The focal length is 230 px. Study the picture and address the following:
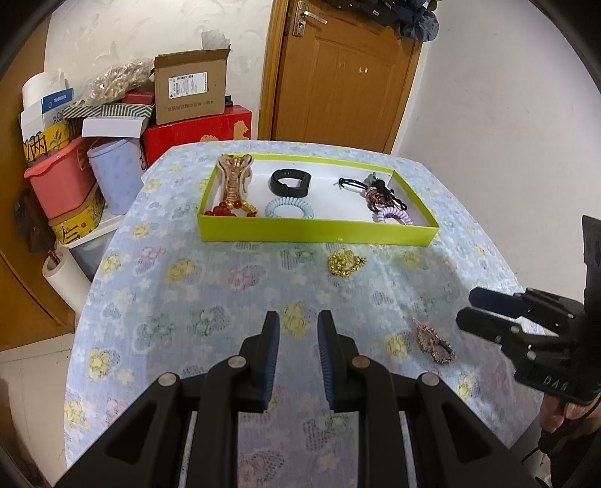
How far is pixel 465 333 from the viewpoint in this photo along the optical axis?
18.6 centimetres

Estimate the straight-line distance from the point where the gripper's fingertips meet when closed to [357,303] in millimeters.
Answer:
87

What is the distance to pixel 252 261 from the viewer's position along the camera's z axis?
0.704 feet

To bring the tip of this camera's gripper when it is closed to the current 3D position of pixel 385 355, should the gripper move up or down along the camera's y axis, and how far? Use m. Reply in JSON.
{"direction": "down", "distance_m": 0.044}

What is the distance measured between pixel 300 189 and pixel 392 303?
0.175 m

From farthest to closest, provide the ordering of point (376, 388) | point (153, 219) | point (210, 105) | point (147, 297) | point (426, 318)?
point (210, 105) > point (153, 219) > point (426, 318) > point (147, 297) > point (376, 388)

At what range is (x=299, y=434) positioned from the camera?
12.0 centimetres

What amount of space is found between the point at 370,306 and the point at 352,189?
0.201m

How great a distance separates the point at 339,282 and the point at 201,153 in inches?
13.47

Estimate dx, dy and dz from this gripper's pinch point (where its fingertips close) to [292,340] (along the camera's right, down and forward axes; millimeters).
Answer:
(-3, 28, 38)

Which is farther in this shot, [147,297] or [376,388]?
[147,297]

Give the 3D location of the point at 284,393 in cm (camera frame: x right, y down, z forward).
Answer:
(-0.9, 9.4, 13.9)

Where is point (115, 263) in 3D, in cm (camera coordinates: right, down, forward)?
(-19.0, 0.6, 18.7)

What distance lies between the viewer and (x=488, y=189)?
0.895m

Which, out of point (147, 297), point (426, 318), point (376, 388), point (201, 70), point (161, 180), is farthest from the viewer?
point (201, 70)

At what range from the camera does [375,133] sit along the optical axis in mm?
1188

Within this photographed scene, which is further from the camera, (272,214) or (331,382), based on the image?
(272,214)

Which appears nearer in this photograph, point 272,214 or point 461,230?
point 272,214

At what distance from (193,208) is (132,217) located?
3.38 inches

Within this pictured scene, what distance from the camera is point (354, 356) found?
8.3cm

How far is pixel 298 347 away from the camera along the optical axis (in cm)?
16.5

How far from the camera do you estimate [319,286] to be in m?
0.206

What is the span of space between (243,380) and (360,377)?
41 mm

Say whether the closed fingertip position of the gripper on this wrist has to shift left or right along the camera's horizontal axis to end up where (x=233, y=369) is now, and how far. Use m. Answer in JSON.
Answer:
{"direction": "left", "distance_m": 0.022}

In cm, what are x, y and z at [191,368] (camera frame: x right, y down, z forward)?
(-7.6, 8.0, 14.0)

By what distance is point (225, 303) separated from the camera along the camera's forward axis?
182 mm

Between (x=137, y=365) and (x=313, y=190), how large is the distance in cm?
29.2
